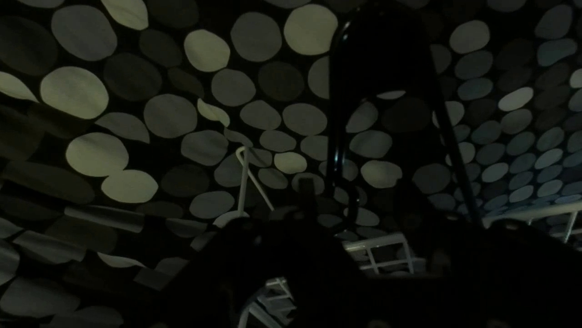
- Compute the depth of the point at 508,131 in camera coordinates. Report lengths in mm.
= 345
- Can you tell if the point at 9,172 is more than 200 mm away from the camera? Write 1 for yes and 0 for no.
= 1
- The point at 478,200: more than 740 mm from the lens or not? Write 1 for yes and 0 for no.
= 0
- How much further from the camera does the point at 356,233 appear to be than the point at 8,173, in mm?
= 98
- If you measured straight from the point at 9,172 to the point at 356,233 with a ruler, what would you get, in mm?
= 410
